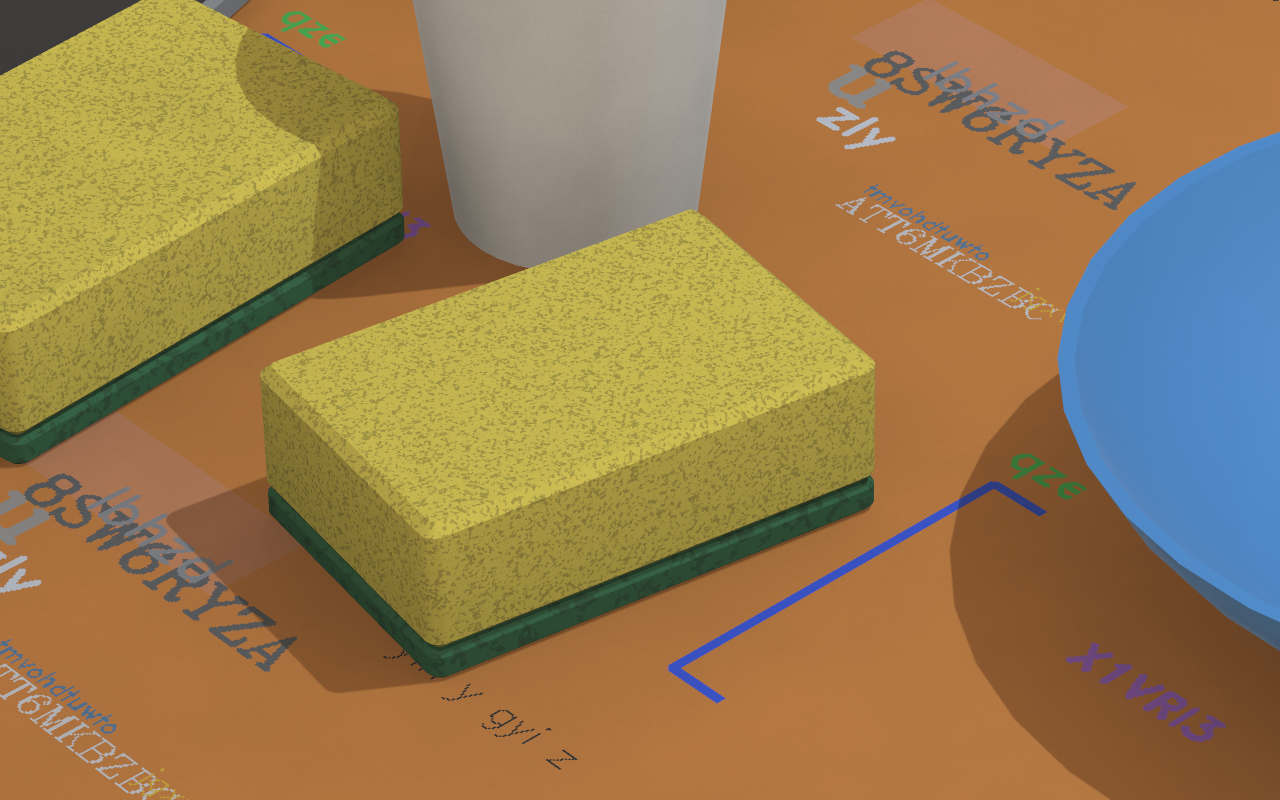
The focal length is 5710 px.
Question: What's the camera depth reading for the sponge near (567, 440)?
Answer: That's 99.3 cm.

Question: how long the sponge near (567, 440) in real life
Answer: Around 10.5 cm long.

